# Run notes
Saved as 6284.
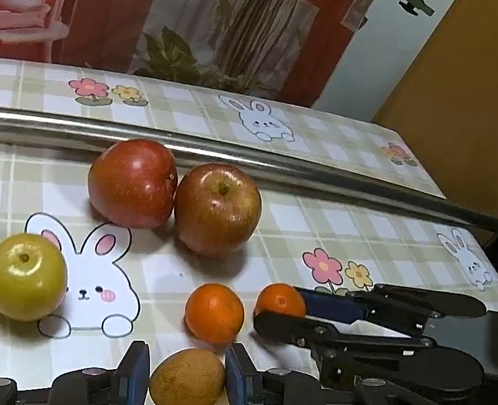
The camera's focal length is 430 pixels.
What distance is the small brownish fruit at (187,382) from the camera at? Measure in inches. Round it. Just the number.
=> 5
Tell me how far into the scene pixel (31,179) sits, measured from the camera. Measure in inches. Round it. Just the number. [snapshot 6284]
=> 11
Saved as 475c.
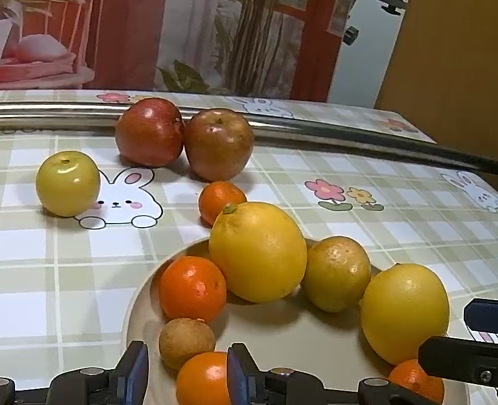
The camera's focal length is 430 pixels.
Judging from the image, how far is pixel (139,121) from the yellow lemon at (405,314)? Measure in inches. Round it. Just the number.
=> 10
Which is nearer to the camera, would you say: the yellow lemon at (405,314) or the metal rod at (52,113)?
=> yellow lemon
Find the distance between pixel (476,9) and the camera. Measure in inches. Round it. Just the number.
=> 24
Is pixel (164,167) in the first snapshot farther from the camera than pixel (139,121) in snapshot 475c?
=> no
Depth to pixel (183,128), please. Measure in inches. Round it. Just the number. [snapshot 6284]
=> 16
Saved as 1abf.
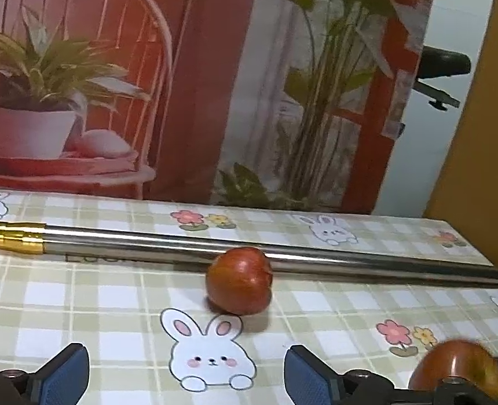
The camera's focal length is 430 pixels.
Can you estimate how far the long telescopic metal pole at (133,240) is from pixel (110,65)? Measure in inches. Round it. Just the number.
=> 14
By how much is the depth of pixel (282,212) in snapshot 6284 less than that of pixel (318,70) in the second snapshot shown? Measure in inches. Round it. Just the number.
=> 19
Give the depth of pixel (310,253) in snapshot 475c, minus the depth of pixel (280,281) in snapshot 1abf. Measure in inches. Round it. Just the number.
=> -7
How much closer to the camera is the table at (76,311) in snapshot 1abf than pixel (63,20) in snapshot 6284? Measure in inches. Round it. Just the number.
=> 9
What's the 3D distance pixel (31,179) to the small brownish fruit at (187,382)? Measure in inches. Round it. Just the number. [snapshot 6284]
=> 9
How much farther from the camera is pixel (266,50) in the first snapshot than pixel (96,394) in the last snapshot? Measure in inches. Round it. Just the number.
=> 18
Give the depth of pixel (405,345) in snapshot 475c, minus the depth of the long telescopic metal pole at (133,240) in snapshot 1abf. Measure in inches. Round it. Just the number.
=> -7
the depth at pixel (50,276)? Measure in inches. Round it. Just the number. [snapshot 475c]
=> 9
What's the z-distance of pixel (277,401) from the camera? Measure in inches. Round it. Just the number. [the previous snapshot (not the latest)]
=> 4
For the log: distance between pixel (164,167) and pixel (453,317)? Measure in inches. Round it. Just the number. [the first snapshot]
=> 8
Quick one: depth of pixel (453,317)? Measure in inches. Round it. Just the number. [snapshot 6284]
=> 10
